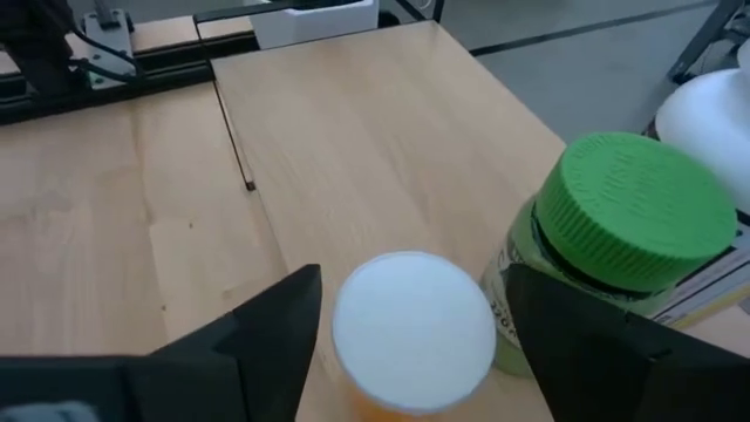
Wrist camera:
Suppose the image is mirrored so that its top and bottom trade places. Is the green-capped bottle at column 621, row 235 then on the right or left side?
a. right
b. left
a. right

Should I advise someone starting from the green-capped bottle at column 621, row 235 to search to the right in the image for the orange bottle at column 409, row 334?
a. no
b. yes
a. no

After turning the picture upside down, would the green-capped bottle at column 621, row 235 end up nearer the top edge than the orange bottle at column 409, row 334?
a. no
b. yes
a. no

